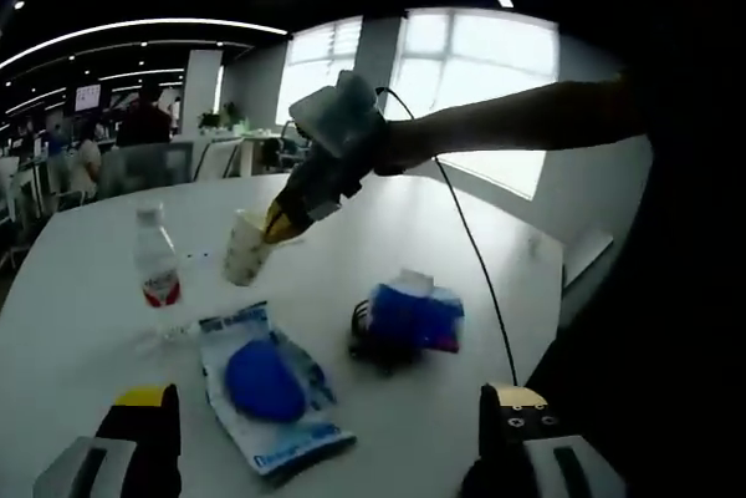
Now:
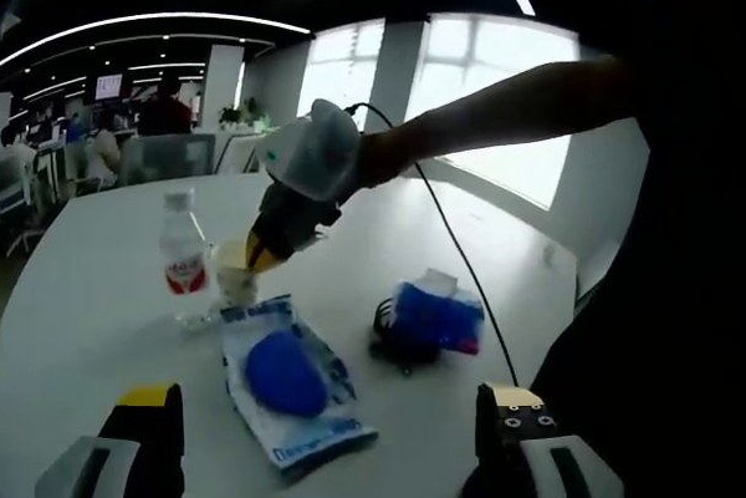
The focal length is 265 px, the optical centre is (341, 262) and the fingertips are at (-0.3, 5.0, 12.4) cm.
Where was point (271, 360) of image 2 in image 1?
[250, 368]
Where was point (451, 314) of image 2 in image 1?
[429, 313]
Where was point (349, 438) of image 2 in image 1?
[328, 443]
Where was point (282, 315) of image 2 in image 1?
[260, 322]
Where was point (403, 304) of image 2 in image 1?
[379, 306]
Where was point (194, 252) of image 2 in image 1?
[169, 265]
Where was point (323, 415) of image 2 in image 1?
[302, 420]
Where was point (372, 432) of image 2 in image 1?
[350, 436]
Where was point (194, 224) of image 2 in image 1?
[166, 239]
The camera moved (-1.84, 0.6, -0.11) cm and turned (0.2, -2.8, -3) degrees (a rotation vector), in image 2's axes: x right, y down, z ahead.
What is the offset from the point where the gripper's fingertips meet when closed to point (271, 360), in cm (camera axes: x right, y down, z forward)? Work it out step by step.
In image 1: (250, 368)
Lens distortion: too large to triangulate
Estimated depth ≈ 26.7 cm
Right of the camera ≈ -7.6 cm
Down from the camera ≈ 10.6 cm
From the fingertips = (right, down, depth) − fingertips = (-7.6, 10.6, 26.7) − (-0.3, 5.0, 12.4) = (-7.3, 5.6, 14.3) cm
Would the fingertips close on that exact spot? no
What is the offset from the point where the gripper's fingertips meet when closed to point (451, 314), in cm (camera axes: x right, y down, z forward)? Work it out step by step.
In image 1: (429, 313)
Lens distortion: too large to triangulate
Estimated depth ≈ 32.1 cm
Right of the camera ≈ 14.5 cm
Down from the camera ≈ 6.8 cm
From the fingertips = (right, down, depth) − fingertips = (14.5, 6.8, 32.1) − (-0.3, 5.0, 12.4) = (14.8, 1.8, 19.7) cm
Would the fingertips close on that exact spot? no
